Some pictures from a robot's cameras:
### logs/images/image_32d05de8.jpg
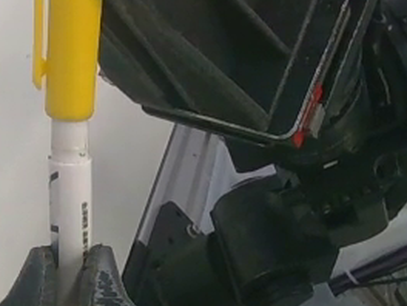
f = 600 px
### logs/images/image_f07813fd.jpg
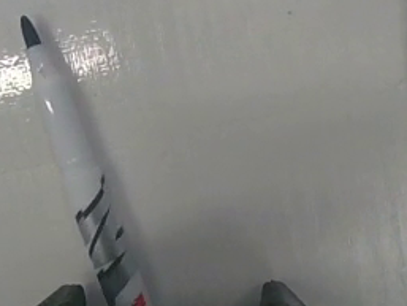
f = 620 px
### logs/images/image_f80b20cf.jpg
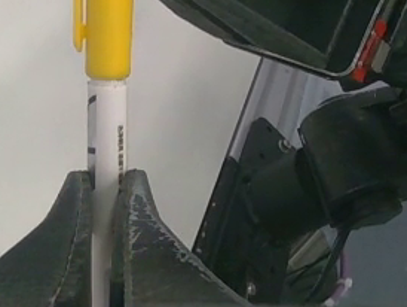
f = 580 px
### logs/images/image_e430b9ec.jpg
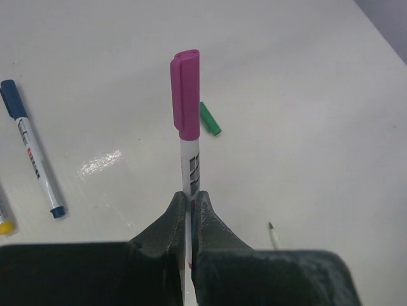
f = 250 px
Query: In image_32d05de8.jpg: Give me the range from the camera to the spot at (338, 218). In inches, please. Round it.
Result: ~13 in
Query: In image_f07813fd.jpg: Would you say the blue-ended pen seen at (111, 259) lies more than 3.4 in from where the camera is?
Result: yes
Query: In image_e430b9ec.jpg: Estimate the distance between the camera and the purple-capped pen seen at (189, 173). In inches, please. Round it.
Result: ~5 in
